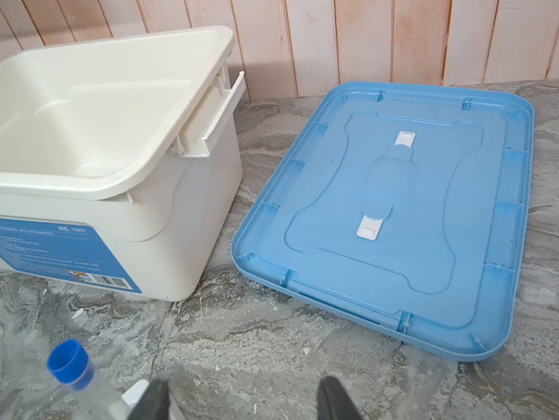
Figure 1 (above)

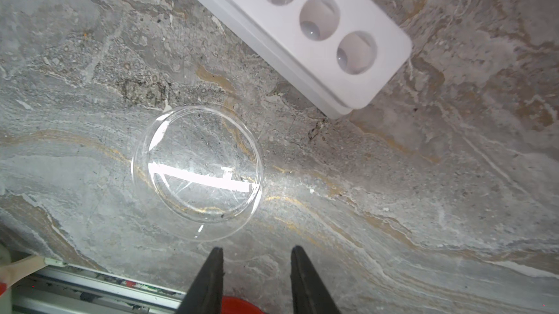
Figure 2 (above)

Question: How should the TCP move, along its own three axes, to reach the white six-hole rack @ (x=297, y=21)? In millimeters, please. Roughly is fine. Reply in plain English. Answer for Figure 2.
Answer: Go 19 mm to the right, 86 mm up and 44 mm forward.

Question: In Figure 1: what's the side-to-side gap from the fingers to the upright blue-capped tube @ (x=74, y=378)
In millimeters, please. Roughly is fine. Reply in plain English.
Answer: 74 mm to the left or so.

